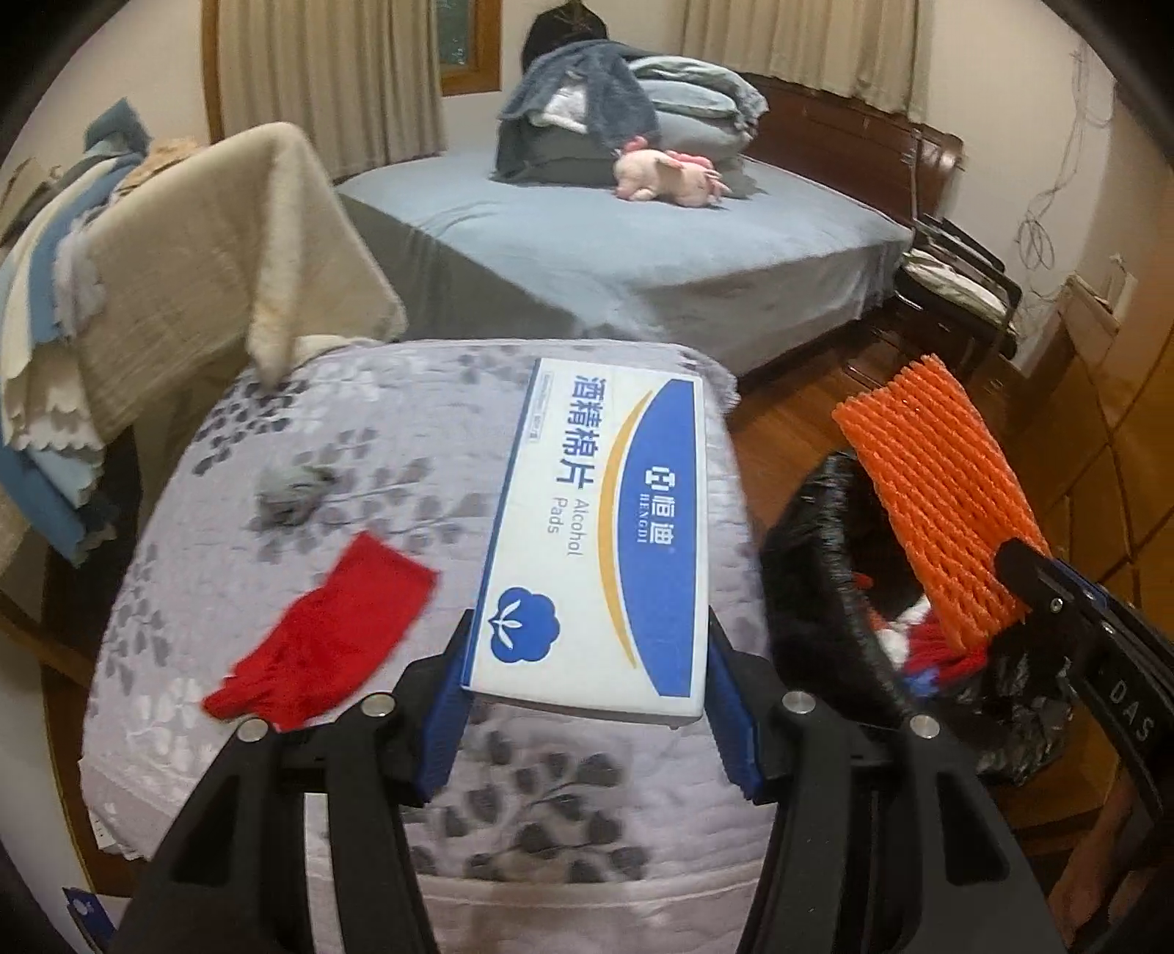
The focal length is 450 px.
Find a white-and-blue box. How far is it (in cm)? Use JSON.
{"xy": [593, 604], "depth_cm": 10.2}
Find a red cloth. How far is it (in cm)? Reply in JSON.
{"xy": [336, 634], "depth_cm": 26.0}
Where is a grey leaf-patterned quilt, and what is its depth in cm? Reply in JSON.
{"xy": [569, 833], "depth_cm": 19.9}
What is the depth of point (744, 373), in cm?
103.2
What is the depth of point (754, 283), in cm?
85.8
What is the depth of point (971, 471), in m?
0.141
